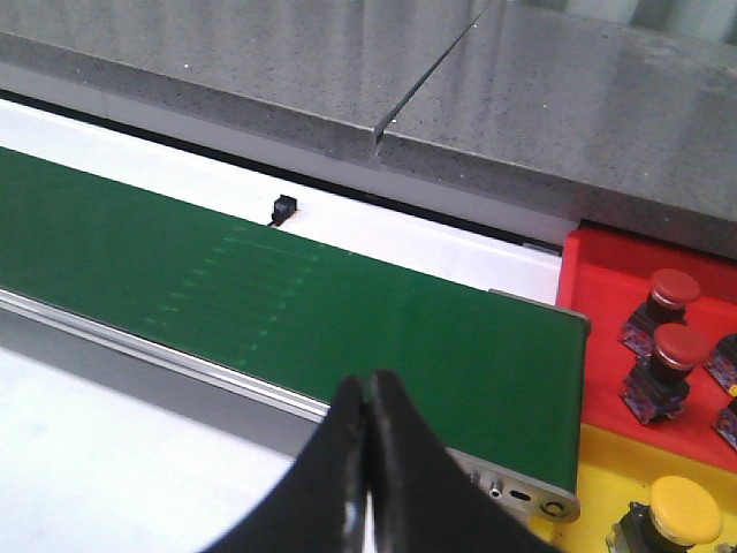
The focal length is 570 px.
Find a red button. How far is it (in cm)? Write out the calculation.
Position in the image: (676, 287)
Opposite edges: (653, 286), (699, 286)
Size in the image = 699 - 653 = 46 px
Physical size: about 3.6 cm
Distance = focal length * physical size / size in the image = 570 * 3.6 / 46 = 44.6 cm
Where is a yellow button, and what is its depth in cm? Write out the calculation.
Position in the image: (684, 512)
Opposite edges: (651, 510), (719, 510)
Size in the image = 719 - 651 = 68 px
Physical size: about 3.7 cm
Distance = focal length * physical size / size in the image = 570 * 3.7 / 68 = 31.0 cm
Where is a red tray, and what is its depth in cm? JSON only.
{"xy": [607, 265], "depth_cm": 58.5}
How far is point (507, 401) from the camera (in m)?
0.365
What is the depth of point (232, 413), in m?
0.423
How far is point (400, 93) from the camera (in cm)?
66.5
